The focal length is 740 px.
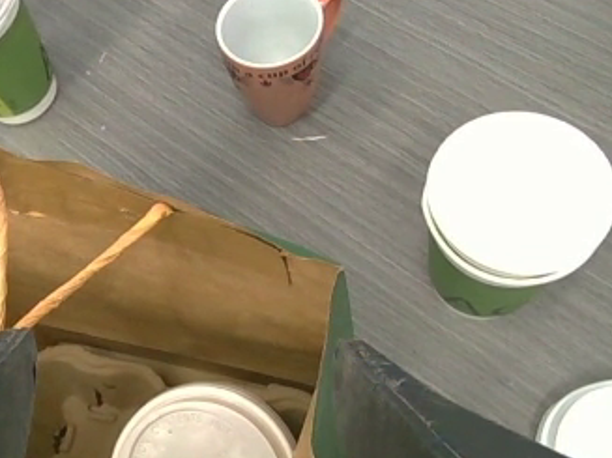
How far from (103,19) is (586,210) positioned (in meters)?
0.412

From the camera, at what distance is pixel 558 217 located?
37.3 cm

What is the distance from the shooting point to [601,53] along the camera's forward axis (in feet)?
1.830

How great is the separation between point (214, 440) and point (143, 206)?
12.1cm

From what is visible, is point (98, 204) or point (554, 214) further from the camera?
point (554, 214)

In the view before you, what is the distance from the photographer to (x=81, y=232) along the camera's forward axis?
0.943 feet

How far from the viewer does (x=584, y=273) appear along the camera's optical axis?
0.493 meters

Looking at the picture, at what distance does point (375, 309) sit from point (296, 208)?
0.297ft

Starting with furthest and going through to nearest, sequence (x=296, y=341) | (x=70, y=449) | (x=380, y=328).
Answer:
(x=380, y=328) → (x=70, y=449) → (x=296, y=341)

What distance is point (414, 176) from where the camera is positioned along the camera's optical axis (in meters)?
0.527

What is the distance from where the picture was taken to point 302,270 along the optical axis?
0.243 metres

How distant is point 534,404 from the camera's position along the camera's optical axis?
46.1 cm

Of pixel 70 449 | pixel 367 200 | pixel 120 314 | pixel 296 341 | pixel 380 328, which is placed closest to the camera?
pixel 296 341

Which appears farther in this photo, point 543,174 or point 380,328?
point 380,328

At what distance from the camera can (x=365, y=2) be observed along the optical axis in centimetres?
58.9

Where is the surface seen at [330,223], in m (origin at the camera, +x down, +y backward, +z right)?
(-0.003, -0.516, 0.015)

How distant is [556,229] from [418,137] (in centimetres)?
18.4

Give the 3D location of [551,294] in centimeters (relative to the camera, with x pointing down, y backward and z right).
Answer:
(4.2, -48.8, 15.2)

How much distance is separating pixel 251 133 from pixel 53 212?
0.284 meters

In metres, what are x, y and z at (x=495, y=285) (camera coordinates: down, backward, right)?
(0.029, -0.382, 0.092)

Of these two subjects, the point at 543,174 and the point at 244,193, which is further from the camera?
the point at 244,193

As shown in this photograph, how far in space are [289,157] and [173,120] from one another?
0.314ft

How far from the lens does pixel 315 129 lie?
1.793 ft
